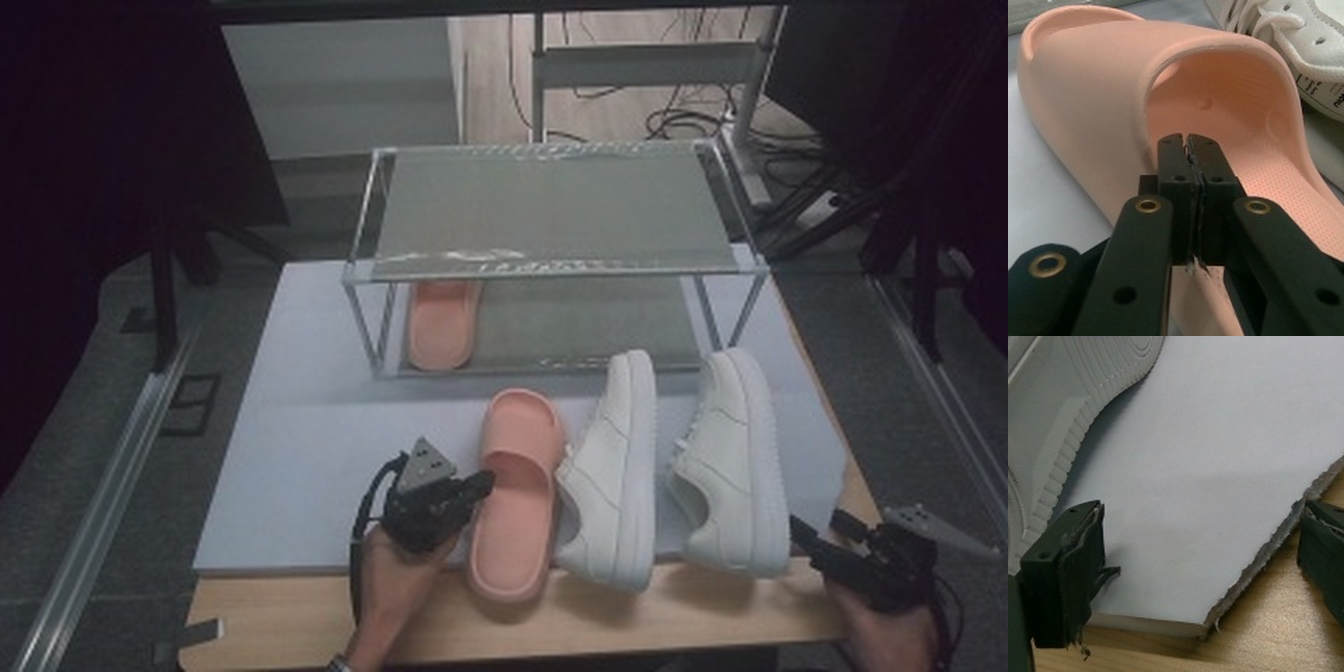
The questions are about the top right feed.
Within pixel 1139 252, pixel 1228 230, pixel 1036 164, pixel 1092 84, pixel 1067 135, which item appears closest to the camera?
pixel 1139 252

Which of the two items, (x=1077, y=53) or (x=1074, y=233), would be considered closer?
(x=1077, y=53)

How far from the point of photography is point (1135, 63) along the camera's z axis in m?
0.091

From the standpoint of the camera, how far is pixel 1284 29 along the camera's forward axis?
17.3 cm

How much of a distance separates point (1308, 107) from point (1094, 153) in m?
0.174

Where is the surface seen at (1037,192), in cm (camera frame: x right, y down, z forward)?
(-6.9, 1.2, 14.9)

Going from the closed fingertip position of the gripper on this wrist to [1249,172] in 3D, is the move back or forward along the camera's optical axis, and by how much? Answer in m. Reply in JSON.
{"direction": "forward", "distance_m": 0.056}

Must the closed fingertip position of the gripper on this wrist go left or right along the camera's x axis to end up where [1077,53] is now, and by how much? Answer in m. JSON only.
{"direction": "left", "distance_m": 0.037}

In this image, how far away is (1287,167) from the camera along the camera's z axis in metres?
0.162

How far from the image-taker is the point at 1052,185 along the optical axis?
6.02 inches

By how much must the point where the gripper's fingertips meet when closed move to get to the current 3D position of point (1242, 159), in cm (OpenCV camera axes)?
(3.5, 0.0, 5.8)

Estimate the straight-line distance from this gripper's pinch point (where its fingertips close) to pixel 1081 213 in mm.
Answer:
67

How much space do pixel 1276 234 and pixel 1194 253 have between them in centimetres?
2.8

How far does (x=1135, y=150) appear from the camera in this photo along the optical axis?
0.316 ft

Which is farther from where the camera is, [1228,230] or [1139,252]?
[1228,230]

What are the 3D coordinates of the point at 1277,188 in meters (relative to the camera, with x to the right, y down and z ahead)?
(0.053, 0.011, 0.160)

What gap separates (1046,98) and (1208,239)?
10.6 centimetres

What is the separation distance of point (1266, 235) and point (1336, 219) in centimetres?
10.4

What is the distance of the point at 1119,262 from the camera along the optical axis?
0.058m

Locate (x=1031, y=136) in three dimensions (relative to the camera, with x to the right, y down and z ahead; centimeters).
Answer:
(-8.2, -1.8, 16.9)

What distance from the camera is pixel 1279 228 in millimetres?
69

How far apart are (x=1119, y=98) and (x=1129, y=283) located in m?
0.058

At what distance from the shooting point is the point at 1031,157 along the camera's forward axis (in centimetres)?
16.1

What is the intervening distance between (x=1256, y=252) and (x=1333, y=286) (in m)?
0.015

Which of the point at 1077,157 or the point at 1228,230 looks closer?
the point at 1228,230

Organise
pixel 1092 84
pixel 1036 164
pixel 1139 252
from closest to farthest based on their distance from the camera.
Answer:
1. pixel 1139 252
2. pixel 1092 84
3. pixel 1036 164

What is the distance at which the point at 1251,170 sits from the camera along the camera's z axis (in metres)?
0.164
